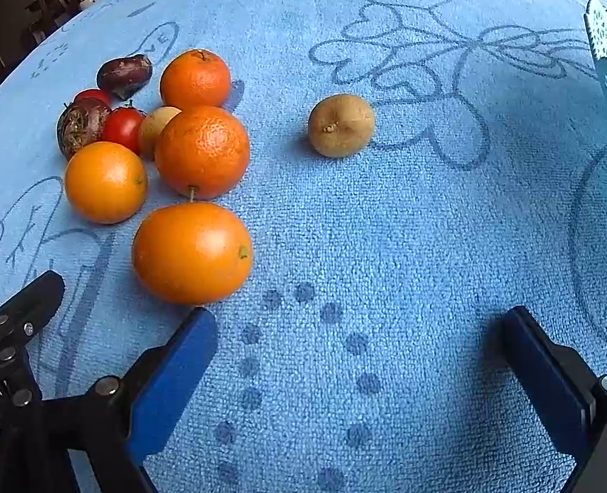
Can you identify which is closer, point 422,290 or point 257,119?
point 422,290

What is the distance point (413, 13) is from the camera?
0.640 ft

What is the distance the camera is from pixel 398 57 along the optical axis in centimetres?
17.3

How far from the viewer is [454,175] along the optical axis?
5.10 inches

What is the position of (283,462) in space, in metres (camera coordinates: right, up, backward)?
(-0.008, -0.063, -0.088)

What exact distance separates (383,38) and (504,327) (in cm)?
18.0

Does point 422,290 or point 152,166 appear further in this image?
point 152,166

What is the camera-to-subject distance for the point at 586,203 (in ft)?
0.361

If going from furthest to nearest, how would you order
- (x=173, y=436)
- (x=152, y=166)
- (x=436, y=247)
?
(x=152, y=166), (x=436, y=247), (x=173, y=436)

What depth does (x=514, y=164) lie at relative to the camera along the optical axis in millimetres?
126

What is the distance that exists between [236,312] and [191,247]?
30 mm

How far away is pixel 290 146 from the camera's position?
0.500ft

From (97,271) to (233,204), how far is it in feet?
0.231

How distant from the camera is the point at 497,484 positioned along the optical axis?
0.072 m

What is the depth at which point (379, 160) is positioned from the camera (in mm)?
140

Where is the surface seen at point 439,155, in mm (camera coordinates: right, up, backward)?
(57, 38, -135)

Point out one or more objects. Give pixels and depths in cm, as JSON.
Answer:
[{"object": "blue cloth", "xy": [416, 239], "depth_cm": 12.0}]
